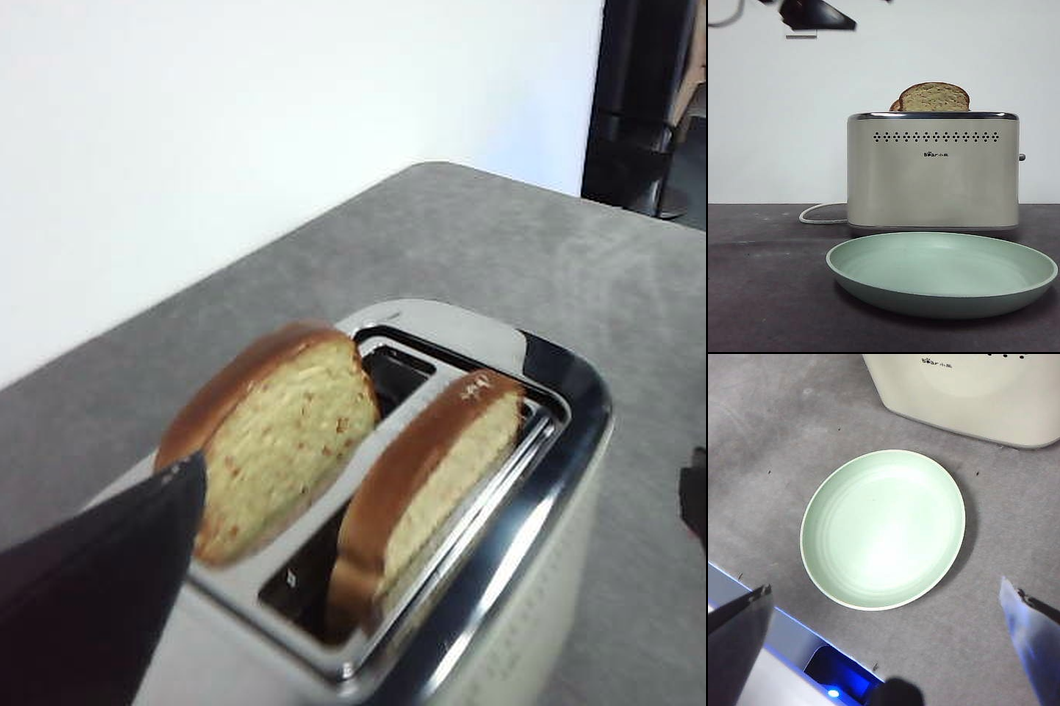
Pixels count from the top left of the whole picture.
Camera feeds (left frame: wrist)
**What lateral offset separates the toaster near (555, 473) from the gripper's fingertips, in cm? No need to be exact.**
It comes to 4 cm to the right.

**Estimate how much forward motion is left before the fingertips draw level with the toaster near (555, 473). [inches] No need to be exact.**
Roughly 6 in ahead of the tips.

